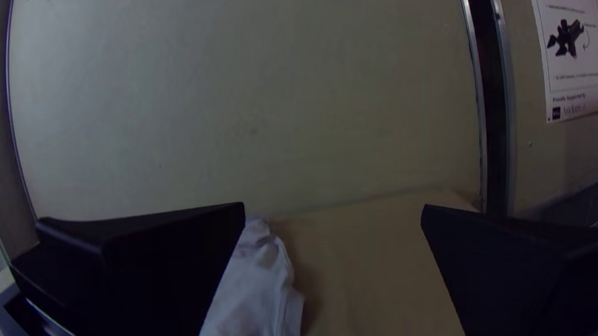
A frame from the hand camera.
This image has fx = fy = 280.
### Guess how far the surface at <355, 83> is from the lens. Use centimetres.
Its depth is about 52.6 centimetres.

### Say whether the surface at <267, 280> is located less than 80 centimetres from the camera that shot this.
Yes.

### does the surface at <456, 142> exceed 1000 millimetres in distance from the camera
No.

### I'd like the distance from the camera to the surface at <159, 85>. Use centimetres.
The camera is 56.0 centimetres from the surface at <159, 85>.

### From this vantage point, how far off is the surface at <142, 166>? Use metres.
About 0.616 metres.

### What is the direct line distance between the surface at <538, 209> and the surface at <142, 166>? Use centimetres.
Around 103.9 centimetres.

